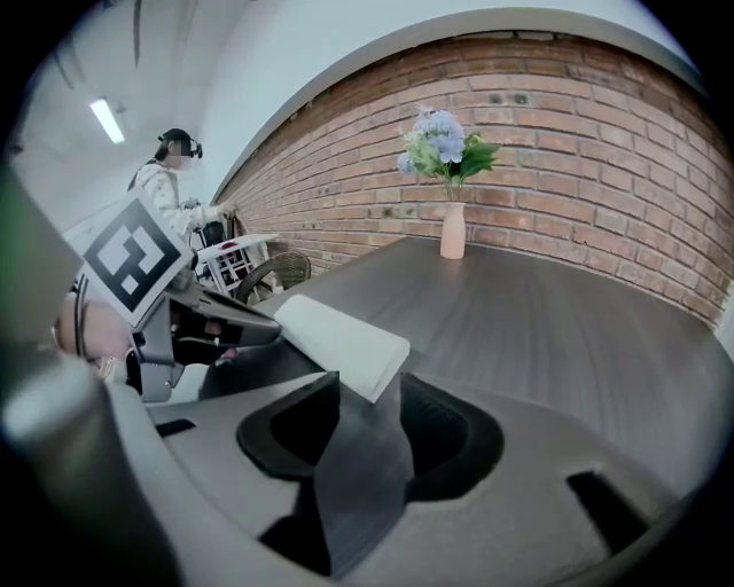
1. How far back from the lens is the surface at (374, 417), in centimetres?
about 12 cm
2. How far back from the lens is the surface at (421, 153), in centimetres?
about 26 cm
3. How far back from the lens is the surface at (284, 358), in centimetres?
about 17 cm
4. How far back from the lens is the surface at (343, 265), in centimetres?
about 41 cm
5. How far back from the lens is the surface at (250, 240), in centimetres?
about 109 cm
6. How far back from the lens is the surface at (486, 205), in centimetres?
about 42 cm
